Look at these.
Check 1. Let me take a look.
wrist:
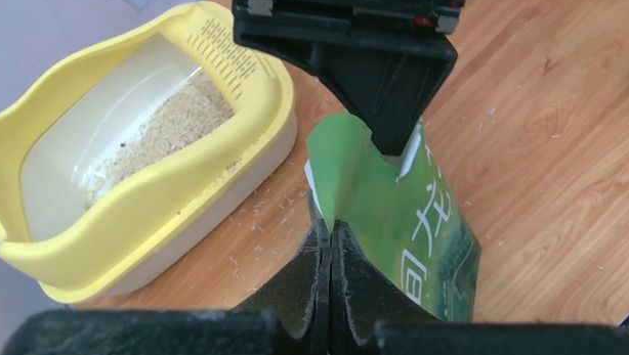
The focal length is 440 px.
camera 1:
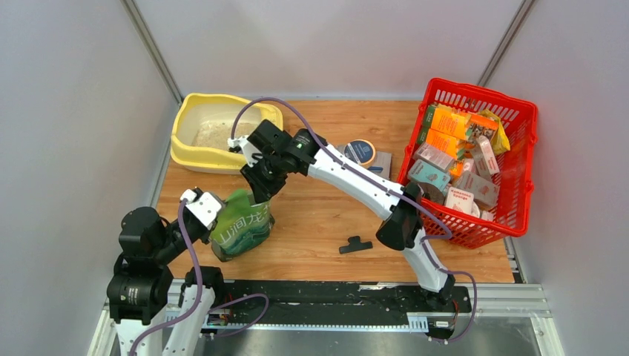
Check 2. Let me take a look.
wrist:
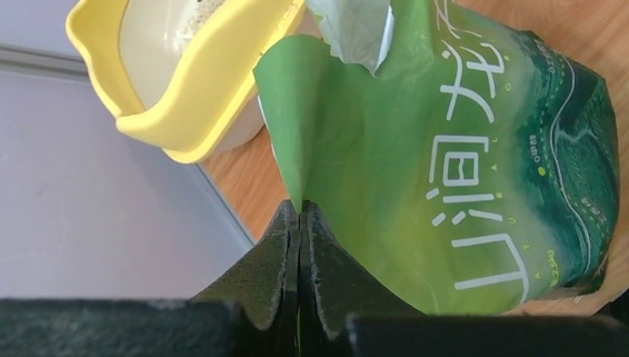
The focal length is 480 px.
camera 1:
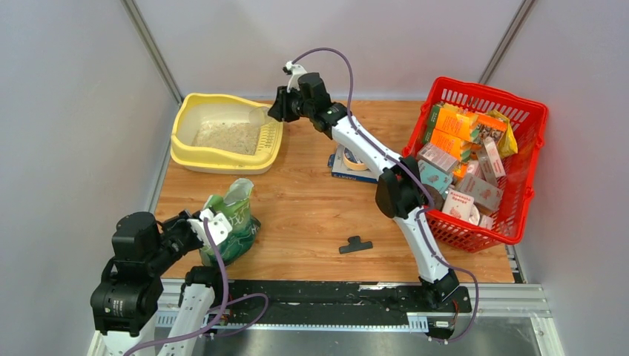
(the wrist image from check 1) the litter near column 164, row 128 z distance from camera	0.628 m.
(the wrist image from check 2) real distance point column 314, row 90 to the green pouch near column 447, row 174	0.076 m.
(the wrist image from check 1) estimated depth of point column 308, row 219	0.496 m.
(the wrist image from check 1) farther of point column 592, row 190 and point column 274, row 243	Point column 274, row 243.
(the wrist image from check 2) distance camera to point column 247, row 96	0.471 m.
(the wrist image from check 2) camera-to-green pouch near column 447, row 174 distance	0.196 m.
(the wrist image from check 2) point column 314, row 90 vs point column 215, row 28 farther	Point column 215, row 28.
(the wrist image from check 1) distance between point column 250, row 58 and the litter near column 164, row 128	0.203 m.
